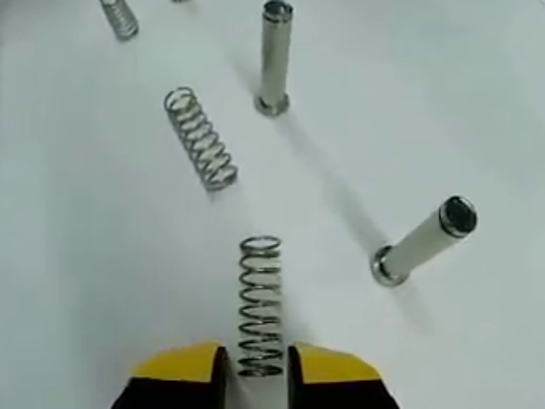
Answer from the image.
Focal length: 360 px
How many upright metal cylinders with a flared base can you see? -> Two
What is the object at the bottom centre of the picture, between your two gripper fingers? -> A coiled metal spring
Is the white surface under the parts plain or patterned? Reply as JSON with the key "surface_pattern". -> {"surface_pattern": "plain"}
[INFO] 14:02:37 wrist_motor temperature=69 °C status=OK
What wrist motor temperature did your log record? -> 69 °C
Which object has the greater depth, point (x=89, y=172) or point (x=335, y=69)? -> point (x=335, y=69)
